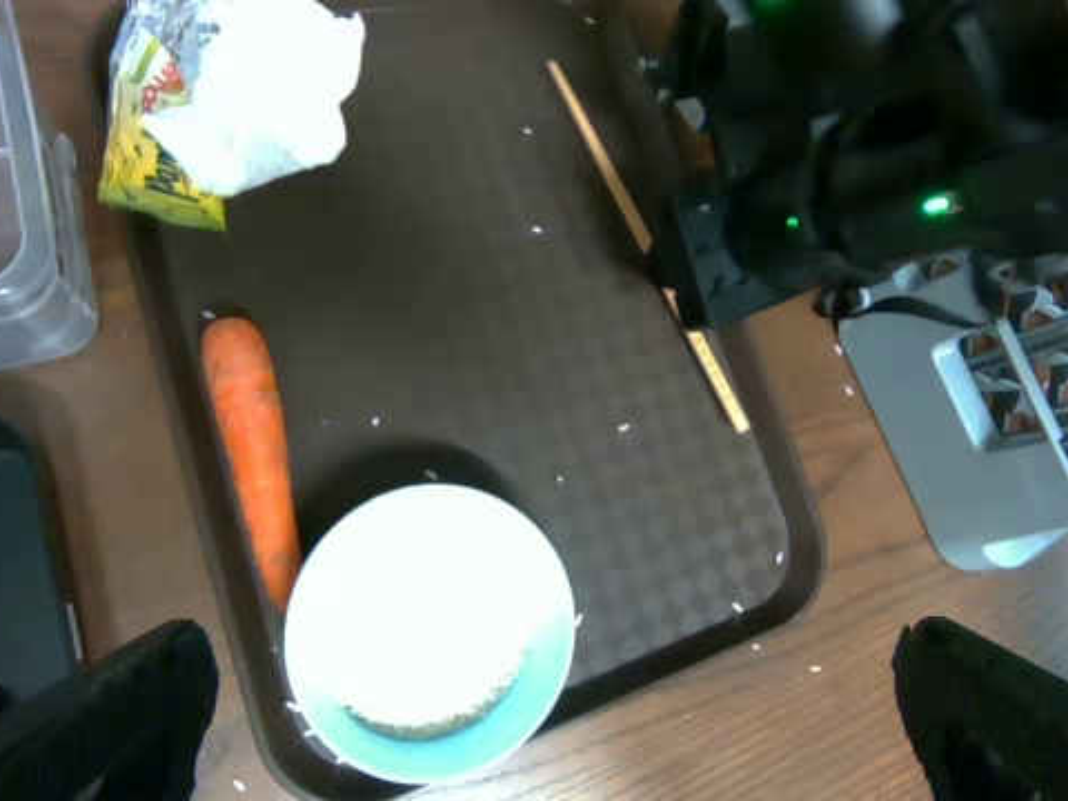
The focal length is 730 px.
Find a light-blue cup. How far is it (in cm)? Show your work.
Pixel: (448, 757)
Edges: (285, 634), (572, 634)
Apparent size = 572 - 285 = 287 px
True size ≈ 11.9 cm
Depth = focal length × true size / apparent size = 730 × 11.9 / 287 = 30.3 cm
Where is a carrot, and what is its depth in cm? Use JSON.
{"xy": [239, 370], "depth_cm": 31.8}
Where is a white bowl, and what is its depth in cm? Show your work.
Pixel: (432, 530)
Edges: (285, 634), (572, 634)
Apparent size = 572 - 285 = 287 px
True size ≈ 11.9 cm
Depth = focal length × true size / apparent size = 730 × 11.9 / 287 = 30.3 cm
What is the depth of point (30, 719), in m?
0.066
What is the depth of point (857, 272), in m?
0.269
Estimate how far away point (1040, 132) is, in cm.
19.0
